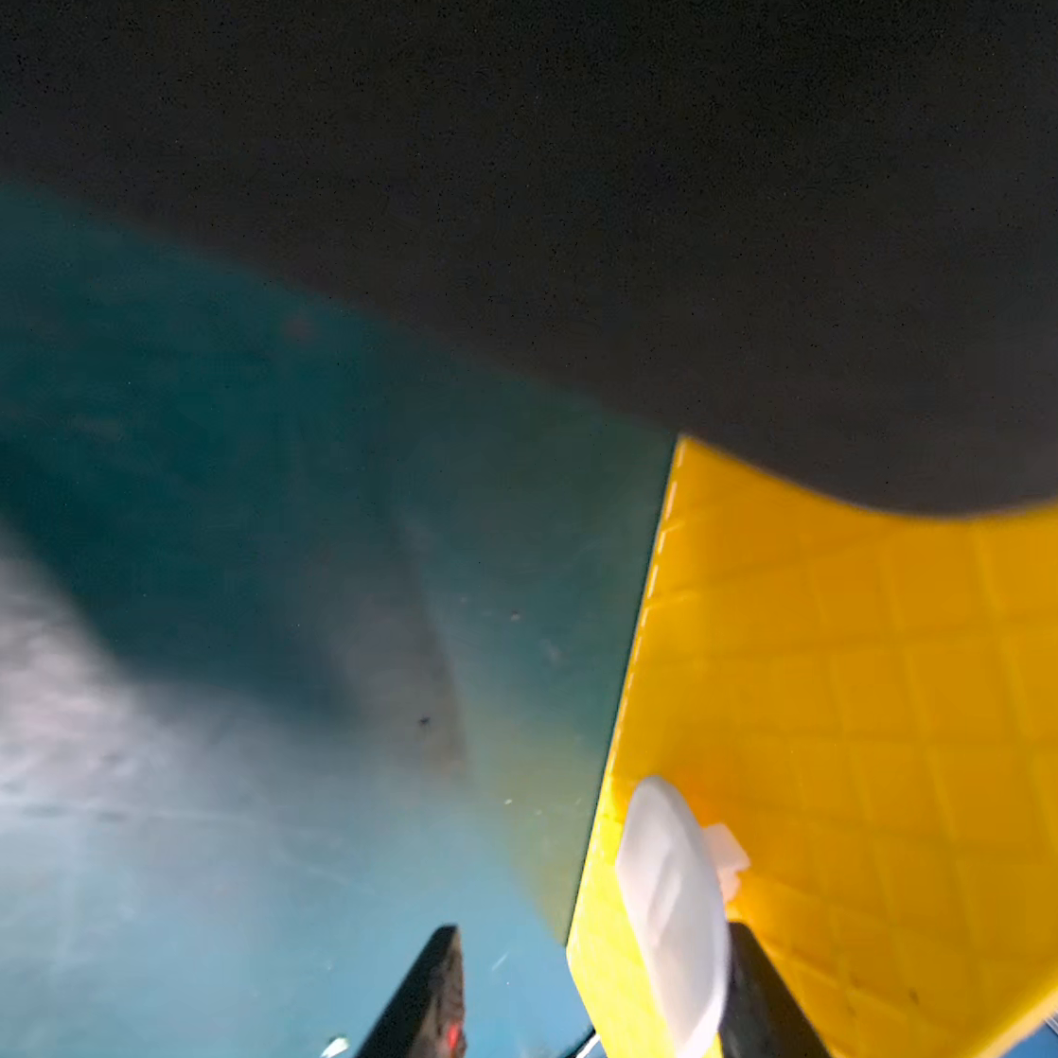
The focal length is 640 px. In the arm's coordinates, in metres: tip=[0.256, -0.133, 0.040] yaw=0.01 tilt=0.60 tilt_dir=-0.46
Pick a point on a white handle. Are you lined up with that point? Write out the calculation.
White handle: at (670, 921)
Going straight down, the gripper lands at: (506, 764)
Offset right in the picture ≈ 0.011 m
Offset up in the picture ≈ 0.000 m
Picture right, in the arm's axes = (cos(yaw), sin(yaw)) = (cos(0.01), sin(0.01)) = (1.000, 0.010)
Picture up, in the arm's axes = (-sin(yaw), cos(yaw)) = (-0.010, 1.000)
Move = offset right × picture right + offset up × picture up = 0.011 × (1.000, 0.010) + 0.000 × (-0.010, 1.000) = (0.011, 0.000) m
Target = tip + move = (0.256, -0.133) + (0.011, 0.000) = (0.267, -0.133) m
Distance to move = √(0.011² + 0.000²) = 0.011 m
Lined up (within 0.02 m)? 0.011 < 0.02, so yes
